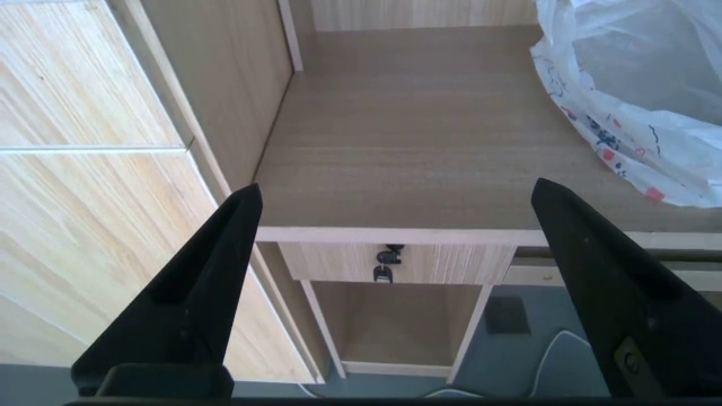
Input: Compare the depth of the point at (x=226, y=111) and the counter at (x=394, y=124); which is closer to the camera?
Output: The point at (x=226, y=111)
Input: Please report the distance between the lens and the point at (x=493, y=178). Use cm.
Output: Approx. 43.5 cm
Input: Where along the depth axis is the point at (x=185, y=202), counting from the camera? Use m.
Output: Approx. 0.384 m
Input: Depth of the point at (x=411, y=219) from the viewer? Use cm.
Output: Approx. 40.2 cm
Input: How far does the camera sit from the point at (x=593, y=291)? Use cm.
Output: Approx. 9.6 cm
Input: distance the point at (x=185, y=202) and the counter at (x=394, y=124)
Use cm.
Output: Approx. 28.2 cm
